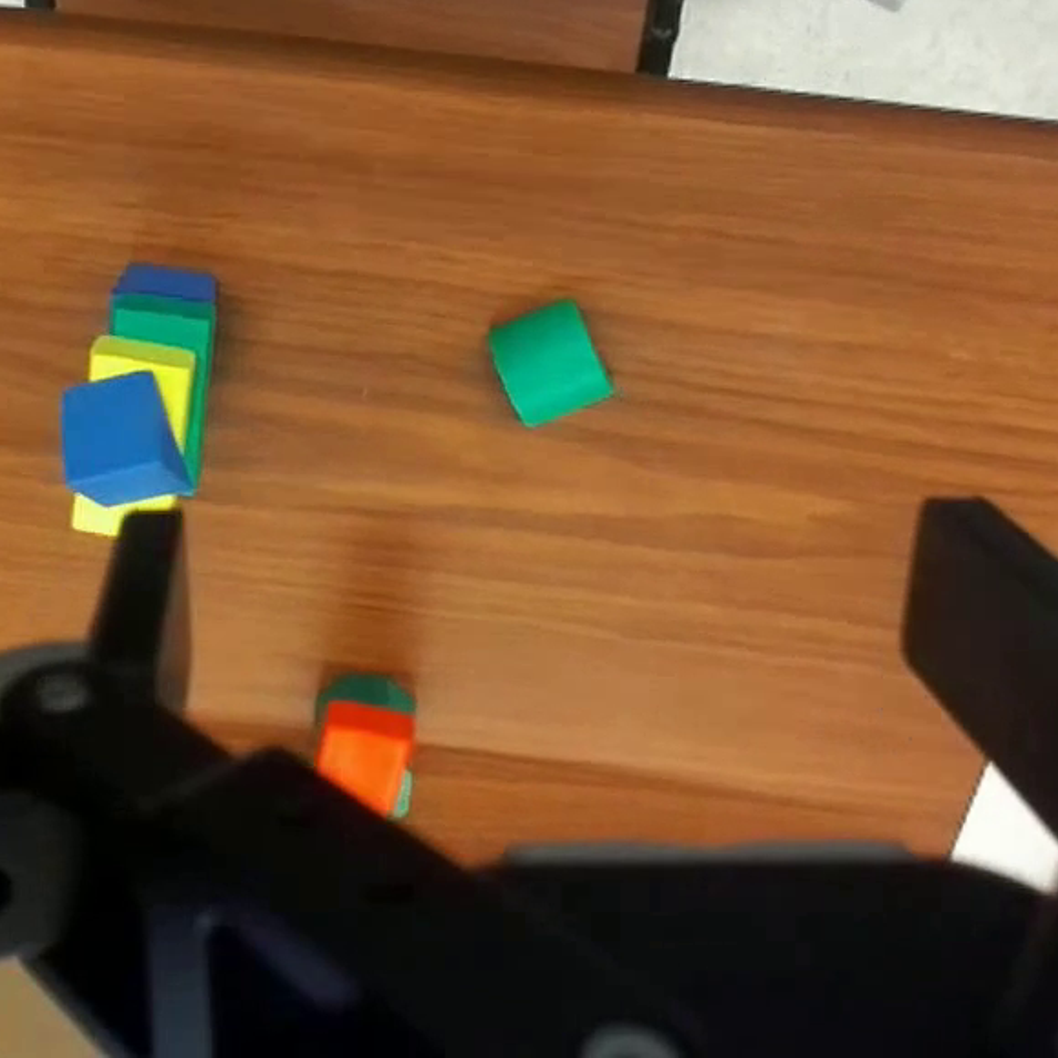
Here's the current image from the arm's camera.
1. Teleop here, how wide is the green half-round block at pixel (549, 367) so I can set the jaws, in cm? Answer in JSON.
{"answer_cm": 3.1}
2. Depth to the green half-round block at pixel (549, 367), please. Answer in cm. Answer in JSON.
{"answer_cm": 41.9}
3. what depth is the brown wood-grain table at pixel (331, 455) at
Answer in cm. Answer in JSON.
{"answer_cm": 46.2}
